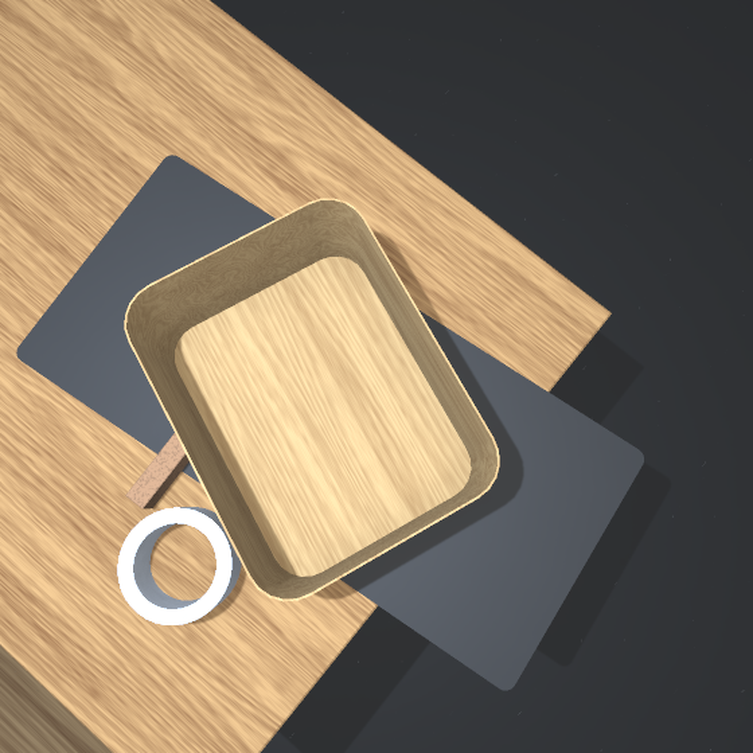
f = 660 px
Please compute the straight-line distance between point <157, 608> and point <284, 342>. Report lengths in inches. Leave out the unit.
11.1
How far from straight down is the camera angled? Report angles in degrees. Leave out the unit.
10
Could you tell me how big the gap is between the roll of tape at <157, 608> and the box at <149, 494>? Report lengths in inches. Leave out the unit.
0.4
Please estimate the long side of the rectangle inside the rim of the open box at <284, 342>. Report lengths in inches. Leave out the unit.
11.2
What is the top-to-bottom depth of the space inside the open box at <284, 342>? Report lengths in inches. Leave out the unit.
5.4
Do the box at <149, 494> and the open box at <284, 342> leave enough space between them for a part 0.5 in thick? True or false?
False
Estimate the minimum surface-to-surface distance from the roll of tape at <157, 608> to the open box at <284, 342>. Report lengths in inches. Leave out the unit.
0.8
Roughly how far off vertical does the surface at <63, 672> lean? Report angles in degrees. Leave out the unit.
90
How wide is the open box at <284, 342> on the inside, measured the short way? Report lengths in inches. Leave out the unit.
8.6
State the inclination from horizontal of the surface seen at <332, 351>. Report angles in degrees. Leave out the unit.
0
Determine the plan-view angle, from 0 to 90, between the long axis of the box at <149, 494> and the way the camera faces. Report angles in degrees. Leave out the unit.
32
